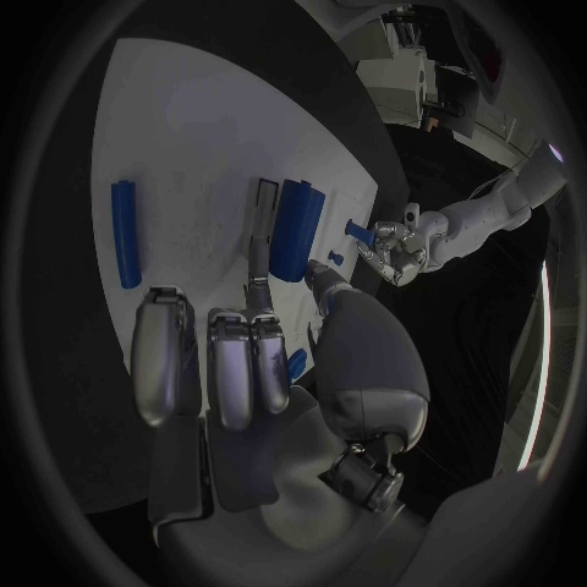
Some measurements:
Q1. So how far away from us is the spot at pixel (229,301) in this picture in cm? Use a full sentence.
A1. In this image, the depth of the spot at pixel (229,301) is roughly 14.9 cm.

Q2. Let me check the distance from the spot at pixel (273,190) to the block @ (297,228). In cm, please. Reply in plain English.
A2. Straight-line distance, the spot at pixel (273,190) to the block @ (297,228): 4.3 cm.

Q3. Looking at this photo, what's the depth of the block @ (297,228) in cm? Use a full sentence.
A3. In camera coordinates, the block @ (297,228) has a depth of 11.0 cm.

Q4. I'd like the distance from the camera to the spot at pixel (310,142). In cm, please. Use a full sentence.
A4. From the viewpoint of this photo, the spot at pixel (310,142) is 13.6 cm away.

Q5. camera to the spot at pixel (421,218) distance pls
In cm, please. Use a full sentence.
A5. Judging by eye, the spot at pixel (421,218) is 27.4 cm from the camera.

Q6. closer to camera: the spot at pixel (362,270) or the spot at pixel (294,164)? Use a full sentence.
A6. Looking at the spot at pixel (362,270) and the spot at pixel (294,164), what sits nearer the lens is the spot at pixel (294,164).

Q7. How far are the spot at pixel (421,218) and the spot at pixel (362,270) from each other in cm? Use a full sentence.
A7. distance from the spot at pixel (421,218) to the spot at pixel (362,270) is roughly 17.1 cm

Q8. Give me the depth of the spot at pixel (273,190). In cm, please. Use a full sentence.
A8. Along the camera's viewing axis, the spot at pixel (273,190) is 12.8 cm out.

